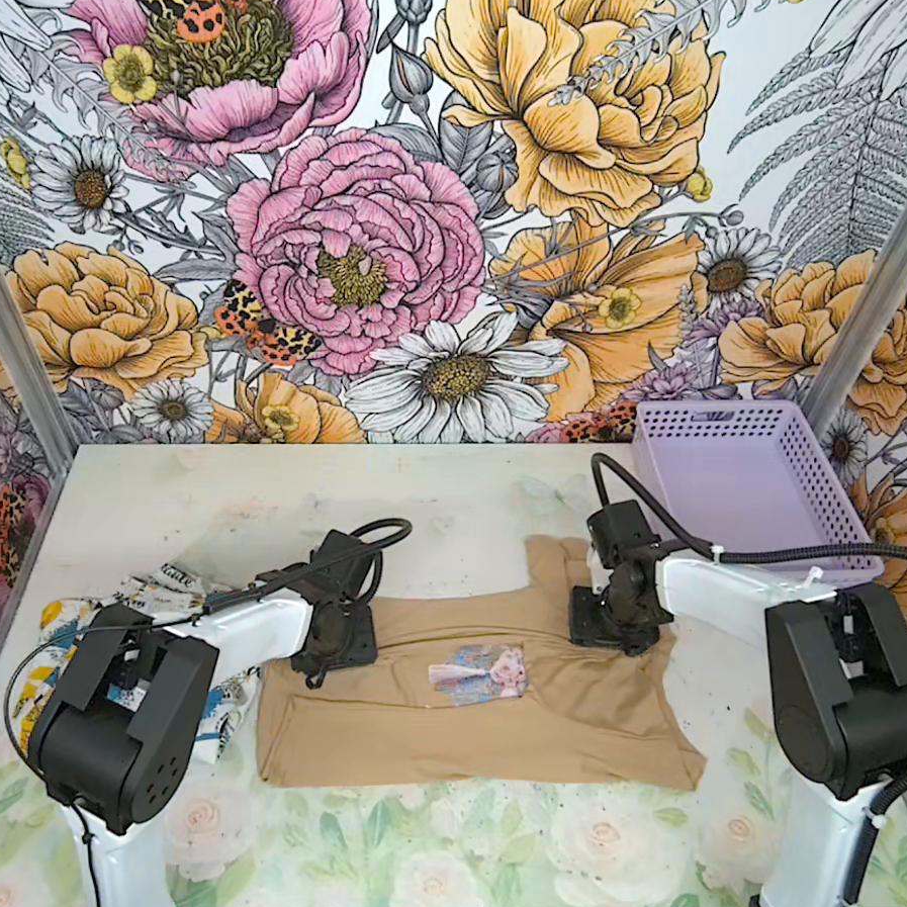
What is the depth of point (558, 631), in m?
1.017
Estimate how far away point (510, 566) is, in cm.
109.8
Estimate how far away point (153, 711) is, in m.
0.512
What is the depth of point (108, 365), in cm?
115.5
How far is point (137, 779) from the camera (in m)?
0.500
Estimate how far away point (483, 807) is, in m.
0.880
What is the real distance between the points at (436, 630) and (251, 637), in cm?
43.6
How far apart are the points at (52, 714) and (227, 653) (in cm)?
12.6
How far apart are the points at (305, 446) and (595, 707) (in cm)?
62.6
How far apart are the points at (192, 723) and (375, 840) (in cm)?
40.1
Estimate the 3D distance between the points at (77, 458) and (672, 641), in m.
0.946
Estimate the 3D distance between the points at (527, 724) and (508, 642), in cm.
11.1
